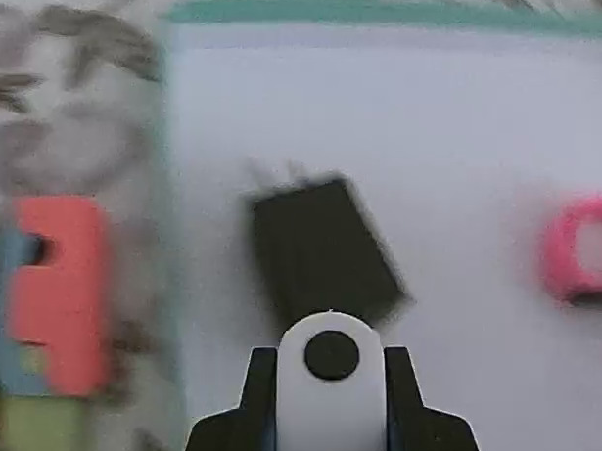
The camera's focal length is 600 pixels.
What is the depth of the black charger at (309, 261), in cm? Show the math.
True span ≈ 4.1 cm
Opposite edges: (256, 278), (380, 240)
Span in pixels = √((380 - 256)² + (278 - 240)²) = 130 px
Depth = focal length · true span / span in pixels = 600 · 4.1 / 130 = 18.9 cm
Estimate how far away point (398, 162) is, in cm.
24.0
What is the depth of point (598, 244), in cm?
24.2
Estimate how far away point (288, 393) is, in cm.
9.4
